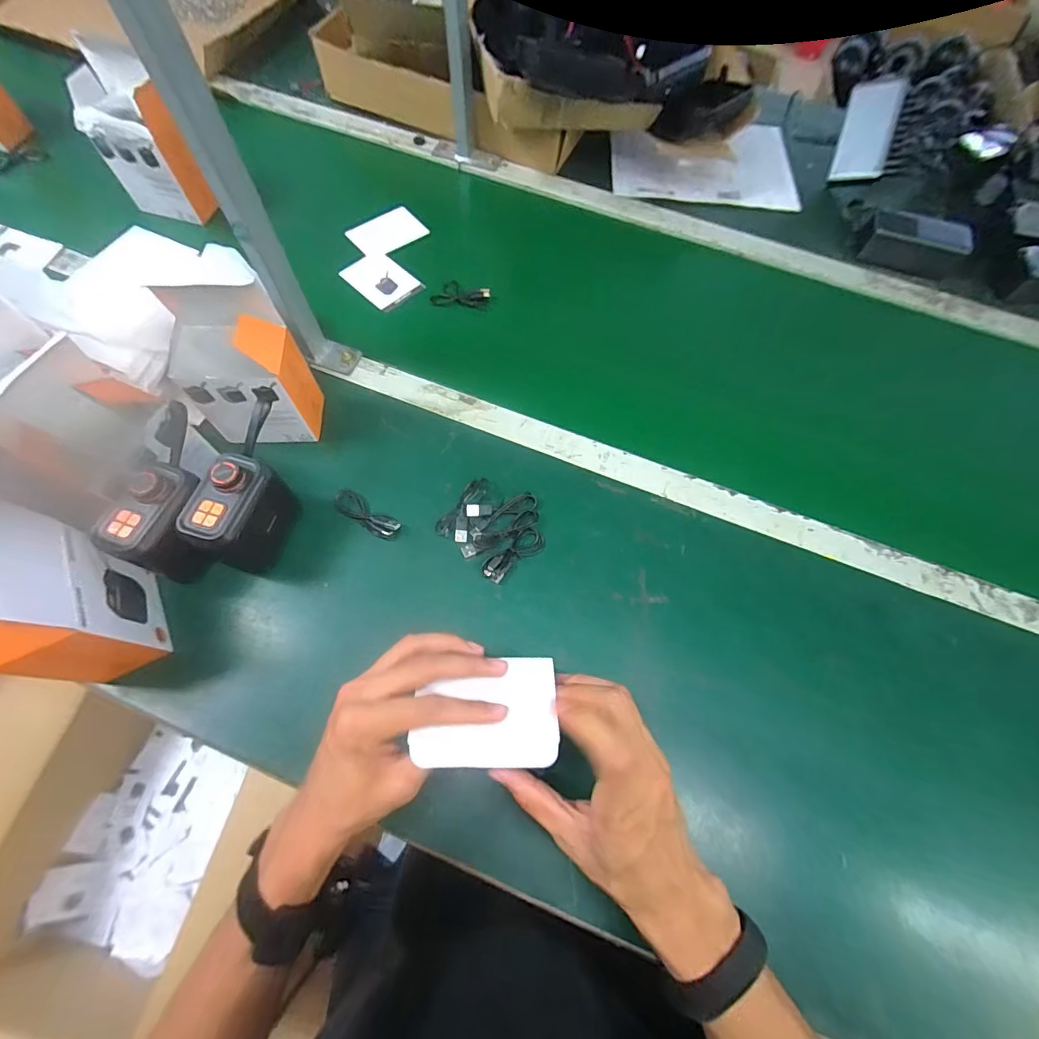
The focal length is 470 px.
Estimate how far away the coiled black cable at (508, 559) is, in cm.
49.1
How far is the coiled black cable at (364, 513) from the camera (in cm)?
49.7
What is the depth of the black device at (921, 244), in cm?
66.1
